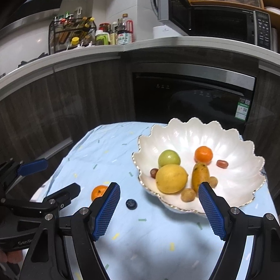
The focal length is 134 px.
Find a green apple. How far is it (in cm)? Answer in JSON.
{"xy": [169, 159], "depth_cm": 26.8}
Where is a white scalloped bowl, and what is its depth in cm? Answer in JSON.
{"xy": [238, 148], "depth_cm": 29.8}
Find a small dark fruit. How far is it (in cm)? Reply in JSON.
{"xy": [131, 203], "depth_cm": 22.7}
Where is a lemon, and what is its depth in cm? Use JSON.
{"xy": [171, 178], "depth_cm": 22.1}
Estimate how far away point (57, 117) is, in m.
0.43
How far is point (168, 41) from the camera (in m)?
0.40
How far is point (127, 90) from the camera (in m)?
0.70
